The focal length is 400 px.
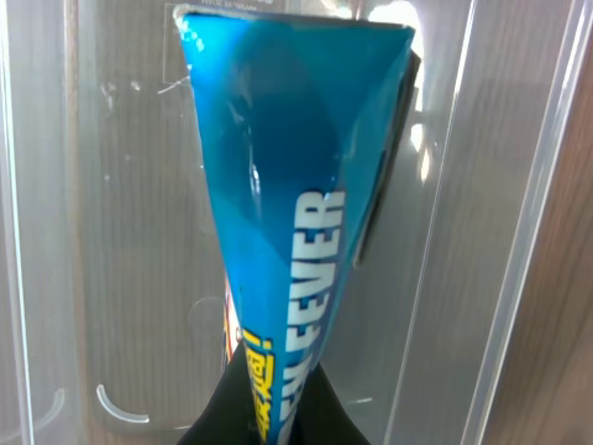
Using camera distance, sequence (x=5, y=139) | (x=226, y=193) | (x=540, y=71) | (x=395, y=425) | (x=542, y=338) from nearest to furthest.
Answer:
(x=226, y=193), (x=5, y=139), (x=540, y=71), (x=395, y=425), (x=542, y=338)

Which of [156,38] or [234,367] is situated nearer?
[234,367]

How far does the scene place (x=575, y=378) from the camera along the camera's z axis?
0.29 m

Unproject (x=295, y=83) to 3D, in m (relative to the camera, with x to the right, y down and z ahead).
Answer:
(0.000, -0.017, 0.050)

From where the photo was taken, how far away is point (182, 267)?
0.584 feet

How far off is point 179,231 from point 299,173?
132 mm

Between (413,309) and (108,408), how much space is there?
167mm

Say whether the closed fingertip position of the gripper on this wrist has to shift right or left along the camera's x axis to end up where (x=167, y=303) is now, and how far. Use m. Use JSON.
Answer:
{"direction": "left", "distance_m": 0.054}

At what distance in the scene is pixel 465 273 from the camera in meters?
0.24

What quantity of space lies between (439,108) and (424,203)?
4.8 centimetres

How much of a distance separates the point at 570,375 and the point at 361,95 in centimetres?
32.3

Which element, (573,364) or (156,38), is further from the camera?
(573,364)

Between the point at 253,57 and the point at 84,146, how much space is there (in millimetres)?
129

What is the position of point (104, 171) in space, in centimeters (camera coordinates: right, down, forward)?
(-7.8, -2.1, 15.7)

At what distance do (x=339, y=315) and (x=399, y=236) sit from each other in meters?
0.05

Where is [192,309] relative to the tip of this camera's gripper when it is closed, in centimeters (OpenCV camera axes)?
(-4.3, 0.6, 9.0)

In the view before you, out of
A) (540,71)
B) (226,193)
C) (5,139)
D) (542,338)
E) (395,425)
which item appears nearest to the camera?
(226,193)

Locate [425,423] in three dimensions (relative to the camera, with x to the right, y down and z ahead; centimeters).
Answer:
(8.2, 12.9, 26.1)

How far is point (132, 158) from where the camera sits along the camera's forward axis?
15.9 centimetres

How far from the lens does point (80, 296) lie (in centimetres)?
16.7

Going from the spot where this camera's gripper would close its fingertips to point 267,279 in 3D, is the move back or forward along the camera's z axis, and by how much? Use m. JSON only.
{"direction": "back", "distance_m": 0.039}

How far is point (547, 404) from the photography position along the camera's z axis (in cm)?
29.1

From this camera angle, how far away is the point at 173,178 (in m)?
0.17

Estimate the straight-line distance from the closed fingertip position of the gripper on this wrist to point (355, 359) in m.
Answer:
0.14

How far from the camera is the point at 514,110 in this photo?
0.22 meters

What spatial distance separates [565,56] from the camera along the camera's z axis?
0.22 m

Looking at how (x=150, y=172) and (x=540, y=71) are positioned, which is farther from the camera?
(x=540, y=71)
